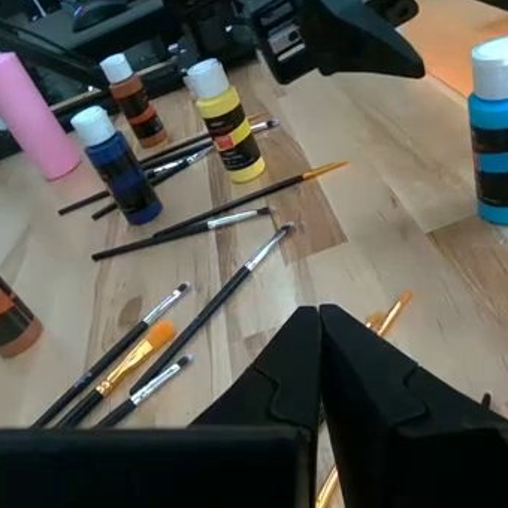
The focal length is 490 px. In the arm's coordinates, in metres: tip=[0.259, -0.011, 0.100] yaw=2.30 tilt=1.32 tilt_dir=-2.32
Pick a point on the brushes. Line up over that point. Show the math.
Brushes: pixel (194, 226)
Going straight down, the gripper lands: below the picture
Offset right in the picture ≈ -0.120 m
Offset up in the picture ≈ 0.238 m
Picture right, in the arm's axes = (cos(yaw), sin(yaw)) = (cos(2.30), sin(2.30)) = (-0.666, 0.746)
Picture up, in the arm's axes = (-sin(yaw), cos(yaw)) = (-0.746, -0.666)
Move = offset right × picture right + offset up × picture up = -0.120 × (-0.666, 0.746) + 0.238 × (-0.746, -0.666) = (-0.098, -0.248) m
Goal = tip + move = (0.259, -0.011) + (-0.098, -0.248) = (0.161, -0.259) m
Length of the move = √((-0.098)² + (-0.248)²) = 0.267 m
Lined up already (within 0.02 m)? 0.267 ≥ 0.02, so no
